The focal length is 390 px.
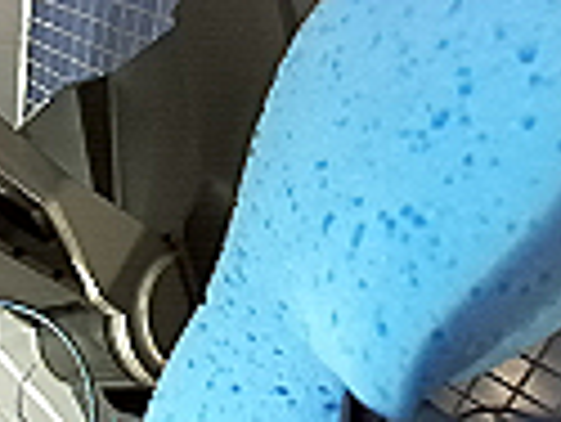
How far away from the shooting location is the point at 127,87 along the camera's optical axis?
516 millimetres

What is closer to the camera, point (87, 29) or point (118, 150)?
point (118, 150)

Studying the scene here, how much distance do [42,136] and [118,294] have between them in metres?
0.345

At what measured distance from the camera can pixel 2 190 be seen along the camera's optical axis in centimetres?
30.2

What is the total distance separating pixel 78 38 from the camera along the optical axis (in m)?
0.979

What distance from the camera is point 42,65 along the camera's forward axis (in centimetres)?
108.7

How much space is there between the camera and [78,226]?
0.317 m

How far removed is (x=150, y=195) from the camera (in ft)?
1.529

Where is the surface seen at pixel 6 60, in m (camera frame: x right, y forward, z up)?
(-0.732, 1.104, 0.404)

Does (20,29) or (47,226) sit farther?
(20,29)

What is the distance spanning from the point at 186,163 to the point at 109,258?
136 mm

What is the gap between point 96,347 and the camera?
340 mm

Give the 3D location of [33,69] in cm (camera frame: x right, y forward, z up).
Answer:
(-66.9, 111.4, 38.5)

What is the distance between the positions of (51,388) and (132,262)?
89.8 centimetres

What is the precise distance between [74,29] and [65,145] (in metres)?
0.621

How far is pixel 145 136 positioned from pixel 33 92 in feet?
2.858

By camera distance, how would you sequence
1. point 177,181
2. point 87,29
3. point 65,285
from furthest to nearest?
1. point 87,29
2. point 177,181
3. point 65,285

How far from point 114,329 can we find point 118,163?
0.249 m

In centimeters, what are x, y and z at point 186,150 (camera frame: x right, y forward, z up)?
(-9.9, 42.4, 6.4)

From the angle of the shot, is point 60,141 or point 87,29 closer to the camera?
point 60,141

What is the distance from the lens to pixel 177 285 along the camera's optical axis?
13.77 inches

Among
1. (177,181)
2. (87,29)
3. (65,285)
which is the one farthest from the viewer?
(87,29)

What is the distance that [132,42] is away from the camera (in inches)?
34.08
